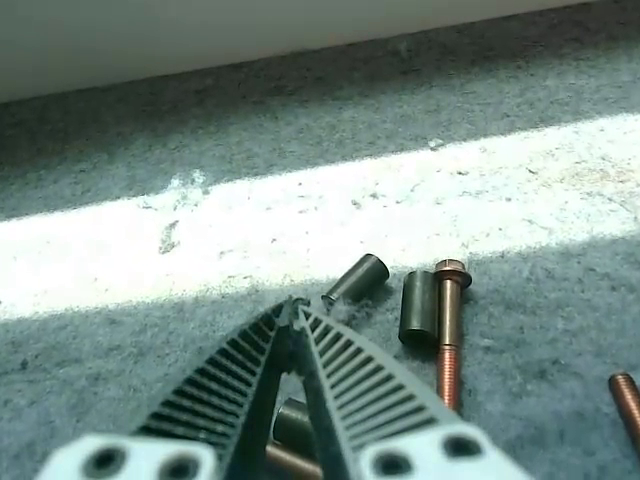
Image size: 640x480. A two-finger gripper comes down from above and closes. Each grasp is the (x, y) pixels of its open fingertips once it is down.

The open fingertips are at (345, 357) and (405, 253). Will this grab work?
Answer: No

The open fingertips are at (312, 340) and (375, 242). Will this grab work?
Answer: Yes

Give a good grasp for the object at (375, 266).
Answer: [[331, 273], [383, 313]]

